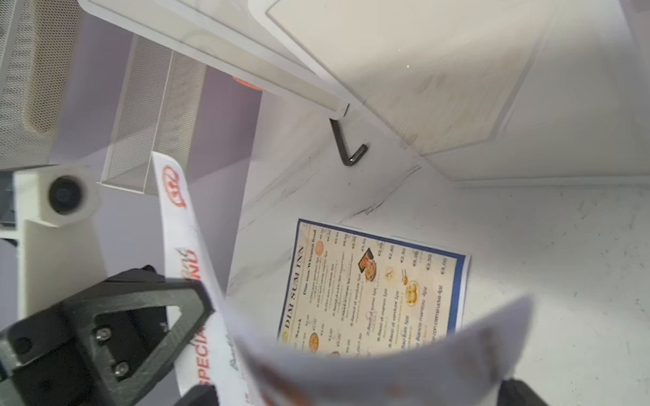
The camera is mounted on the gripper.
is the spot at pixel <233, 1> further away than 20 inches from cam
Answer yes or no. No.
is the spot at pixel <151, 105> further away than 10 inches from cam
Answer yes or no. Yes.
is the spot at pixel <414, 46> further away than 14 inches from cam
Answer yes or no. No.
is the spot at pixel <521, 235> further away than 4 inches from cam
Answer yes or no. Yes.
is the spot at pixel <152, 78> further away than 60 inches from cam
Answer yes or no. No.
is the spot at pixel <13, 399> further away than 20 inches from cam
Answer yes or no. No.
